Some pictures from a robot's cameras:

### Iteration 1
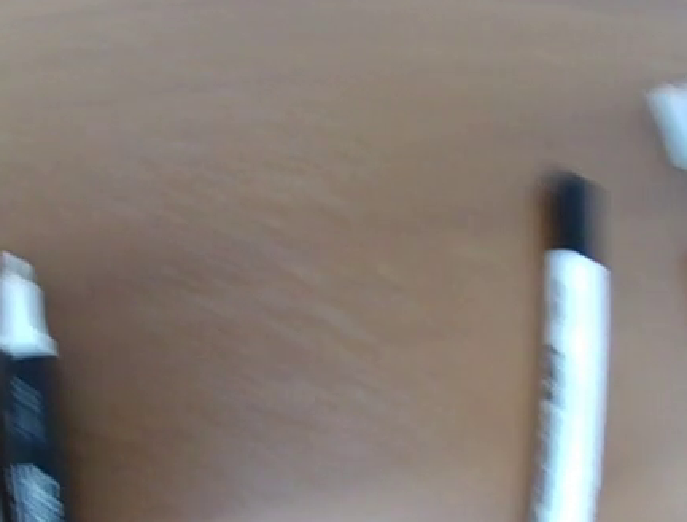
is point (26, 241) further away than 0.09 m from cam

yes

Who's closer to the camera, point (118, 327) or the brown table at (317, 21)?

point (118, 327)

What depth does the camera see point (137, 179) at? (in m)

around 0.193 m


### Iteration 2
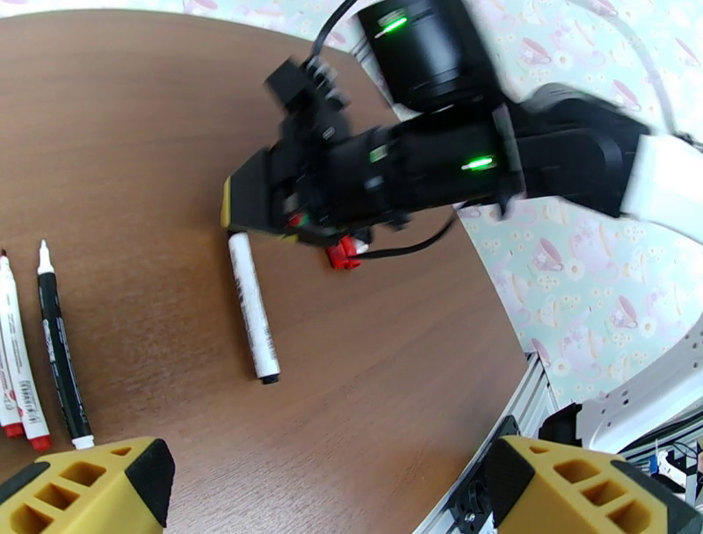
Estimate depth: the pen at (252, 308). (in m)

around 0.271 m

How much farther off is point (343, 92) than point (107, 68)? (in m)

around 0.273 m

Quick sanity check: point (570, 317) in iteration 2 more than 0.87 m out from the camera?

no


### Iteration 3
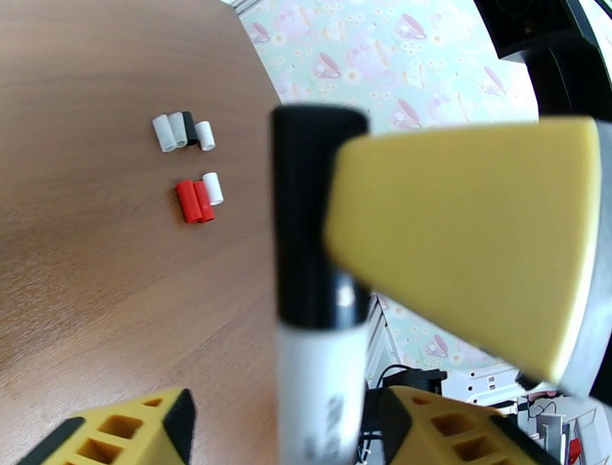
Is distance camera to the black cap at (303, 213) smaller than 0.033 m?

no


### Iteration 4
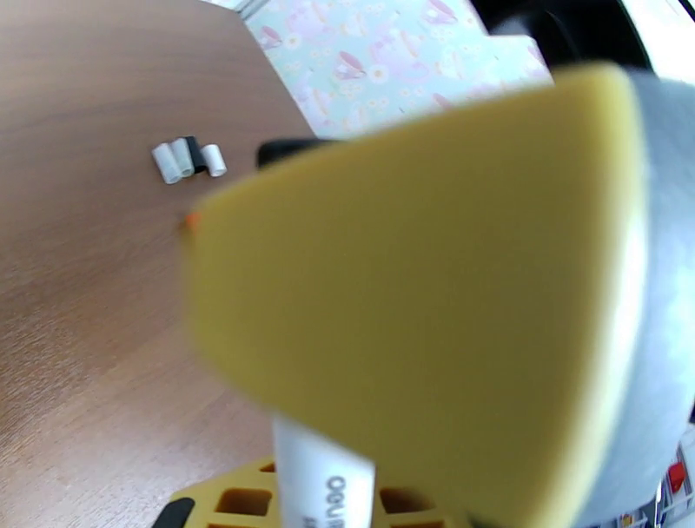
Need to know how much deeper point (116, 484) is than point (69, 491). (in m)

around 0.028 m


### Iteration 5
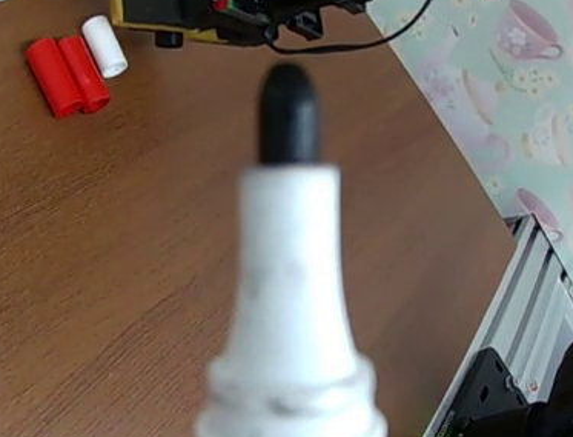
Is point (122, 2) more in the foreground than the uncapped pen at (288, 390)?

no

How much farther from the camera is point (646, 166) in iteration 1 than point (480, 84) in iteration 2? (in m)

0.110 m

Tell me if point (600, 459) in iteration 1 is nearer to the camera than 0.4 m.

yes

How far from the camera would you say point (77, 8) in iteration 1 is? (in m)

around 0.203 m

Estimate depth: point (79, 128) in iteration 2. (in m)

around 0.242 m

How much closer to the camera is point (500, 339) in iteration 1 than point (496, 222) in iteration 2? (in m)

0.423 m

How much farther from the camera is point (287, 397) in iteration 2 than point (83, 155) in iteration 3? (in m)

0.066 m

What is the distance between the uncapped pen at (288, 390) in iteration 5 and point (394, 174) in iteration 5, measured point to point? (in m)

around 0.441 m

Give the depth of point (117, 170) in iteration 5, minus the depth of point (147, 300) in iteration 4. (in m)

0.069 m

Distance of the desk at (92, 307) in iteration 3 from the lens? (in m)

around 0.186 m

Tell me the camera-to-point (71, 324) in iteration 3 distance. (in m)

around 0.168 m

